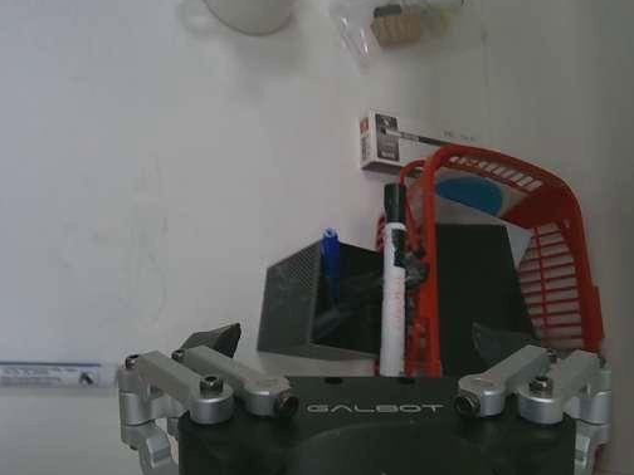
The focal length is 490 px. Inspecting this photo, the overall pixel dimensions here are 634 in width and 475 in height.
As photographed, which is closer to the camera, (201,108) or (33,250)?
(33,250)

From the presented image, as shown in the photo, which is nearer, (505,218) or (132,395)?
(132,395)

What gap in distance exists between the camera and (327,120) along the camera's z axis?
0.49 m

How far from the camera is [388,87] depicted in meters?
0.54

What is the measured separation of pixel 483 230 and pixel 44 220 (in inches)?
15.08

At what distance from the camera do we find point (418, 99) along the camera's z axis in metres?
0.55

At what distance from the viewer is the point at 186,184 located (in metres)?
0.42

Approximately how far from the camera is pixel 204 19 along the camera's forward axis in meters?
0.46

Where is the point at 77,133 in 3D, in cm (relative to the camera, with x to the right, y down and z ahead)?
(-18.7, -8.1, 38.8)

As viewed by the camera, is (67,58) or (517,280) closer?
(67,58)

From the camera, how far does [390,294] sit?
1.081 ft

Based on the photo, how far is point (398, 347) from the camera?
0.32 metres

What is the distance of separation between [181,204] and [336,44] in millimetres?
249

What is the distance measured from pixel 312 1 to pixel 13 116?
1.031 feet

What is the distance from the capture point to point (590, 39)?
46.9 cm

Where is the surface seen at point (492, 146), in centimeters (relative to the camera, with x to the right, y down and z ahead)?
(20.8, -10.8, 57.3)

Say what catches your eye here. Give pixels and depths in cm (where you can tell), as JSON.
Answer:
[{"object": "red mesh basket", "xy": [533, 250]}, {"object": "white marker", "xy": [391, 294], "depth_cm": 32.9}]

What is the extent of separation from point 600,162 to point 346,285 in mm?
275
